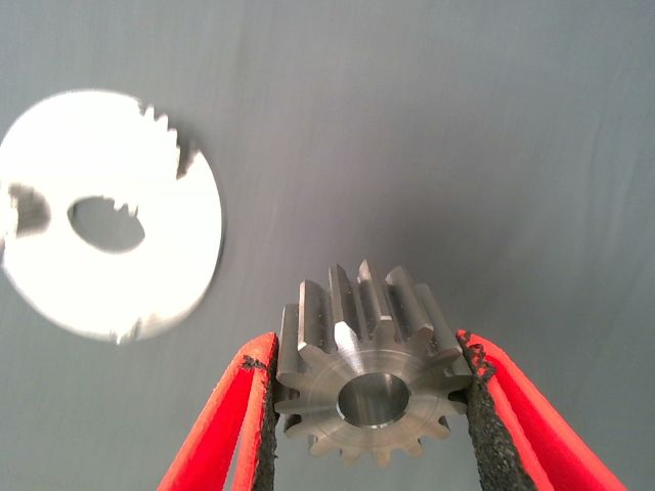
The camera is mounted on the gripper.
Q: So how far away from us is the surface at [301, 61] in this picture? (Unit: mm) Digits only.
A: 215
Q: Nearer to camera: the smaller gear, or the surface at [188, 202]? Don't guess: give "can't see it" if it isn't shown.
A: smaller gear
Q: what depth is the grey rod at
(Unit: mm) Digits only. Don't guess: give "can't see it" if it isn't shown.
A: can't see it
